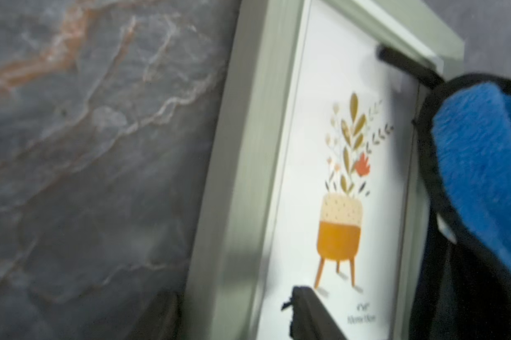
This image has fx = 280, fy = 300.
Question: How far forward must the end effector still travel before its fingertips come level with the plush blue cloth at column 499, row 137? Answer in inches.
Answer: 1.8 inches

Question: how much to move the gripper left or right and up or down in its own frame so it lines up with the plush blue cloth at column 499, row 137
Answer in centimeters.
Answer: 11.9 centimeters to the right, then 3.7 centimeters up

